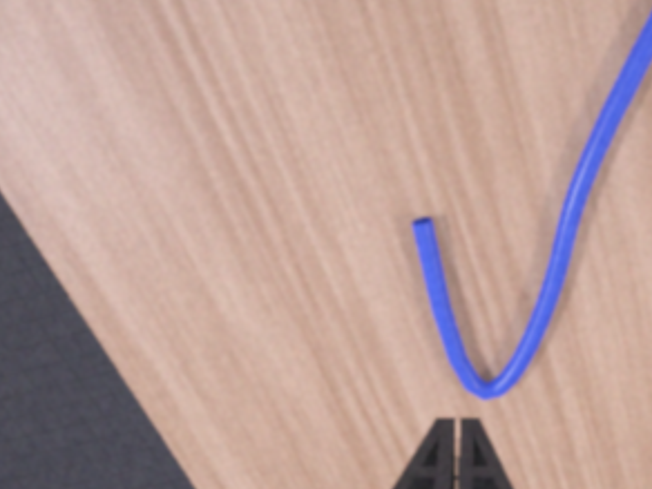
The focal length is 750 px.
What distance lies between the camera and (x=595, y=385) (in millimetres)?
244

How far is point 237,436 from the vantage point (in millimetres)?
287

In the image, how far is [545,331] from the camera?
0.788ft

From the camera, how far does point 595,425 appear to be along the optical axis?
0.251m

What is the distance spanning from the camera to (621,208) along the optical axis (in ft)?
0.716

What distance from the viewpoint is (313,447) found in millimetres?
281
